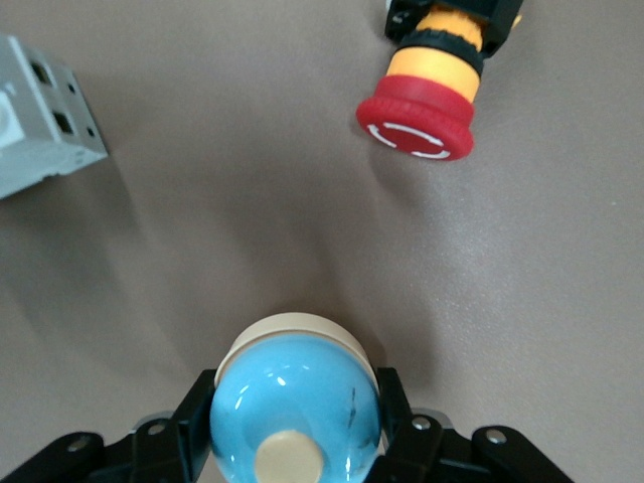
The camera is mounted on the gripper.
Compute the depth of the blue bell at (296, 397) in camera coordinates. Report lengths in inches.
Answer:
around 4.7in
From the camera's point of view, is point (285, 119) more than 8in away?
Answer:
no
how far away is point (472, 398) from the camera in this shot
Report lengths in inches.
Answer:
around 6.0in
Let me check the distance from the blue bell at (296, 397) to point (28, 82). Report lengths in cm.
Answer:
around 13.0cm
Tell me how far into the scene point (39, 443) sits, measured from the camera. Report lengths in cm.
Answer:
around 16.9cm
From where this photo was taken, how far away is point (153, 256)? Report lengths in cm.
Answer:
around 15.5cm
